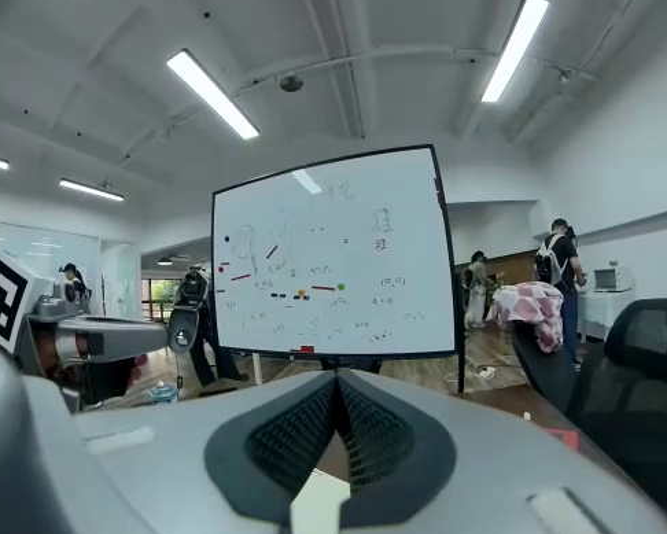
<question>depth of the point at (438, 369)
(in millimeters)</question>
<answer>2205 millimeters</answer>
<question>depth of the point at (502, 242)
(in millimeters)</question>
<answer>3128 millimeters</answer>
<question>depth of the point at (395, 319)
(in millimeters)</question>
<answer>814 millimeters</answer>
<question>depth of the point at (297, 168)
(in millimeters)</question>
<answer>985 millimeters</answer>
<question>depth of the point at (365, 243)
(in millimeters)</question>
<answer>870 millimeters</answer>
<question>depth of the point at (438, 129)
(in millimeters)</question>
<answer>2818 millimeters</answer>
